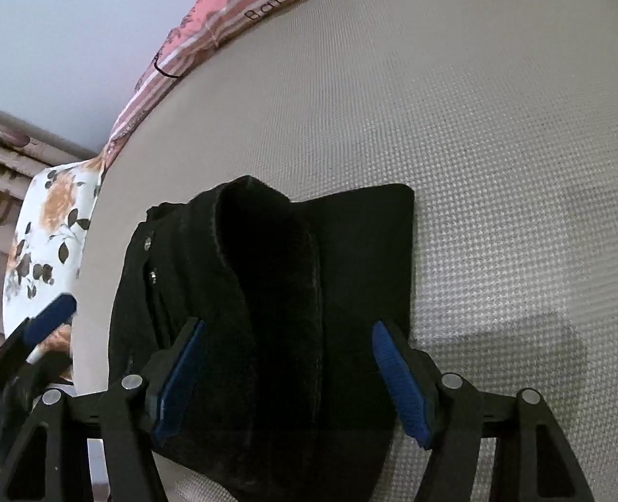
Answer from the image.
Q: Let me know the depth of the spot at pixel [75, 94].
A: 24 inches.
Q: Is a beige mattress in the frame? (yes/no)
A: Yes.
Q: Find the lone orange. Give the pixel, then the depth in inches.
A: Not found.
Q: So how much further back is the spot at pixel [354, 459] than the spot at pixel [397, 386], then?
A: 1 inch.
